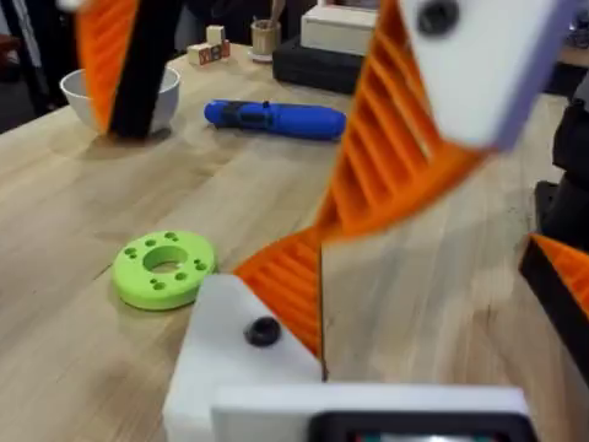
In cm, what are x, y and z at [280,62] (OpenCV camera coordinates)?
(-2.5, -29.2, 82.8)

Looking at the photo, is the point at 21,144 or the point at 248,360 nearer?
the point at 248,360

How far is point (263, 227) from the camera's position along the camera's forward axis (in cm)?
47.6

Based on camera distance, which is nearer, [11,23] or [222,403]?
[222,403]

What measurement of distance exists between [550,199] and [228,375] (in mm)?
522

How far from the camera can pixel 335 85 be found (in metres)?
0.807

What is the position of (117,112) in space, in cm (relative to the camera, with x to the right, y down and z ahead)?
(-7.8, -4.8, 20.2)

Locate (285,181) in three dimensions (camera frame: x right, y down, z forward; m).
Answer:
(-0.011, -0.049, 0.555)

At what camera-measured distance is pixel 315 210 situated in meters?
0.504

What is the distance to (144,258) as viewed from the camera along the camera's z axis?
0.405 meters

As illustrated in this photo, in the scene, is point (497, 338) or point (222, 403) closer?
point (222, 403)

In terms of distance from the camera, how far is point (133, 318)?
37.1 centimetres

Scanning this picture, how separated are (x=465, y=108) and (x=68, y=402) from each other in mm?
315

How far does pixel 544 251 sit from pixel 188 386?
0.155 meters

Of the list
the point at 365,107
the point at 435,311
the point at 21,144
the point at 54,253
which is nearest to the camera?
the point at 365,107

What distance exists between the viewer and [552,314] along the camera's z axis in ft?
0.558

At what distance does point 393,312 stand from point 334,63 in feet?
1.772

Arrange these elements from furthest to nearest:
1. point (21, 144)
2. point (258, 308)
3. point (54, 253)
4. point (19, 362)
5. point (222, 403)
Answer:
1. point (21, 144)
2. point (54, 253)
3. point (19, 362)
4. point (258, 308)
5. point (222, 403)

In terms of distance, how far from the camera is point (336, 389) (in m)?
0.093

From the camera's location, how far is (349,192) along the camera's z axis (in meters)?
0.162

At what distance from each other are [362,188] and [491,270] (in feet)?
1.051

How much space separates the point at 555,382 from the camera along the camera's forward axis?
0.326 m

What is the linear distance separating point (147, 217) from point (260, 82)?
0.454 m
